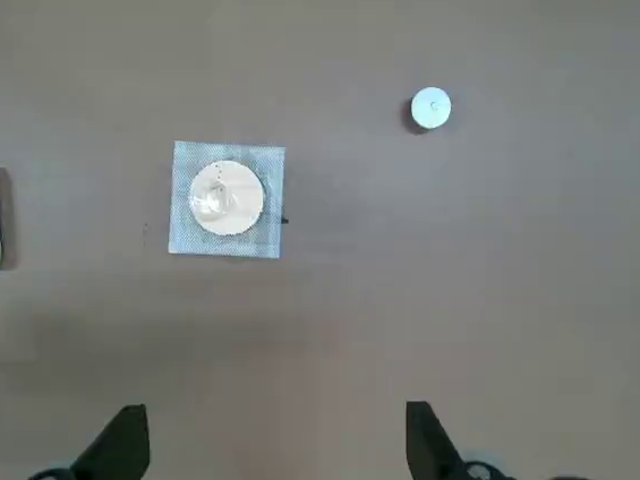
- How much distance separates the camera from the point at (x=240, y=26)? A rough figure will do.
- 602mm
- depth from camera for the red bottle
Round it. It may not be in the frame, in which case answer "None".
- None
- Is the point at (x=412, y=189) more than 330mm from where the picture was taken? Yes or no?
- yes
- Find the small white round cap. Give the pixel, then the depth in mm. It may not be in the frame, in which case answer "None".
- (x=429, y=106), 583mm
